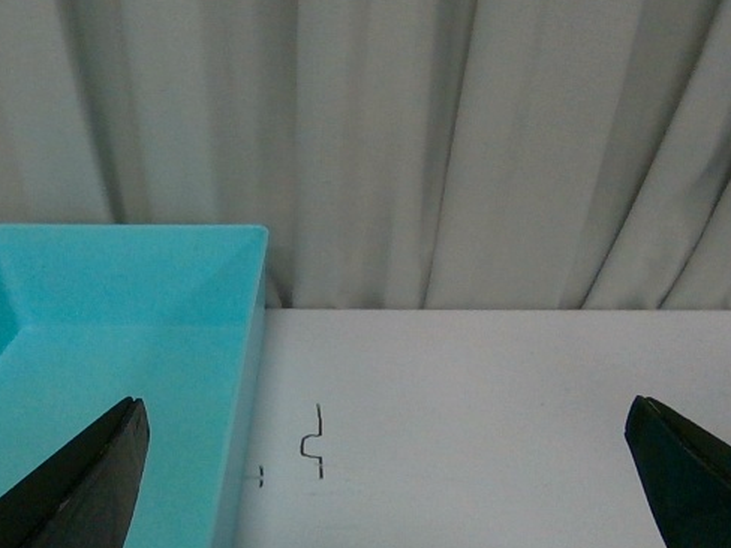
If you measured from the camera, how much farther would the point at <171, 204> be than the point at <513, 38>?
Options: 36 mm | 68 mm
68 mm
Is it the point at <152, 54> or the turquoise bin at <42, 360> that's farther from the camera?
Options: the turquoise bin at <42, 360> | the point at <152, 54>
the turquoise bin at <42, 360>
Which one is more in the foreground, the point at <298, 144> or the point at <583, 234>?
Options: the point at <583, 234> | the point at <298, 144>
the point at <298, 144>
Tell me the distance from the camera to the point at <504, 400>.
Options: 482 mm | 232 mm
482 mm
What depth would a depth sensor at the camera report for the point at <42, 366>?
Options: 479 mm | 109 mm | 228 mm
479 mm
how far apart the point at <583, 234> and the turquoise bin at <42, 360>
Options: 224 mm | 481 mm
481 mm
Not the pixel distance, the real one: how far is the point at <298, 144> from the point at <171, 204>?
Options: 122 mm | 475 mm | 241 mm | 936 mm
122 mm
